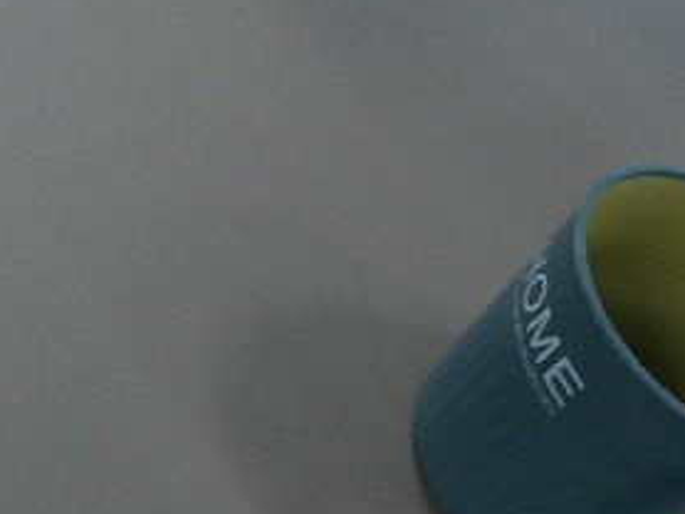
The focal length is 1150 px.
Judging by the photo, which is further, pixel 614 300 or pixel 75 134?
pixel 75 134

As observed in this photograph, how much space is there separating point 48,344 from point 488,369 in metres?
0.12

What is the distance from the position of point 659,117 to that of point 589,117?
3.7 cm

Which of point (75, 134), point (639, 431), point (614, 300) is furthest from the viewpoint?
point (75, 134)

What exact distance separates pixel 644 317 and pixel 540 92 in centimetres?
17.5

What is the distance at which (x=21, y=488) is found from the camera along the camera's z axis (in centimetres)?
28.4

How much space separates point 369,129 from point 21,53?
0.13 meters

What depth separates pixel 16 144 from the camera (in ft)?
1.18

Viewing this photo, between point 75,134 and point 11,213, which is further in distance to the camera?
point 75,134

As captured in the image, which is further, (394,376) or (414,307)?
(414,307)

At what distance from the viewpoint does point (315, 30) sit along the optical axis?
0.46 metres

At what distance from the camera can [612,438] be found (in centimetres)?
27.6

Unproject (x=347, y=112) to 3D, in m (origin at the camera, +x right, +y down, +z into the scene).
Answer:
(0.002, -0.054, 0.431)

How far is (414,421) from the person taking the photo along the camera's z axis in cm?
34.2

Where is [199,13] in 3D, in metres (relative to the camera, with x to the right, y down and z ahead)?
(-0.055, -0.095, 0.439)

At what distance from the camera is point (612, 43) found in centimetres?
53.0

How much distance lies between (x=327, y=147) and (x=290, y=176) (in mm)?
25

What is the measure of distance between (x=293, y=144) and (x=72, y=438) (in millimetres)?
149

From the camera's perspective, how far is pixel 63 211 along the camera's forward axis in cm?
34.8

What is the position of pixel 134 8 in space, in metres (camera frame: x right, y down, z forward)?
(-0.078, -0.094, 0.426)

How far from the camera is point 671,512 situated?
0.955 ft

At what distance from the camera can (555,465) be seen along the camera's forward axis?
0.953ft

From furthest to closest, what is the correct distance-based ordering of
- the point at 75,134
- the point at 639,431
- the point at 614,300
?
1. the point at 75,134
2. the point at 614,300
3. the point at 639,431
